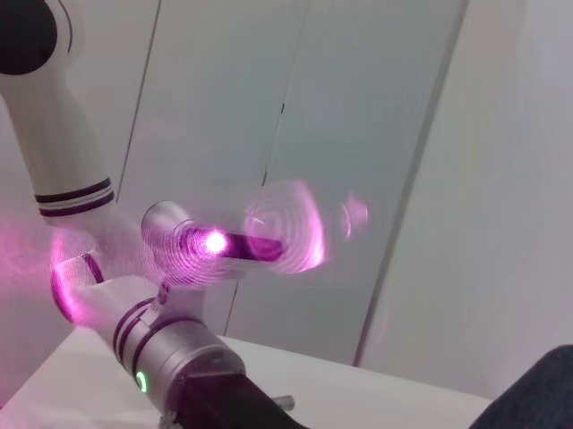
the spot at pixel (466, 342) or the spot at pixel (107, 69) nearer to camera
=> the spot at pixel (466, 342)
How far from the spot at pixel (494, 64) is the spot at pixel (455, 47) (mm)?
=> 218 mm
How far off is the spot at pixel (156, 70) from whoever took this picture (mm)?
=> 1169 mm
what's the real distance the spot at pixel (166, 136) to the spot at pixel (107, 69)
Report lengths in mm.
=> 183 mm
What's the range from the camera to the spot at pixel (455, 47) (mm)?
=> 1158 mm
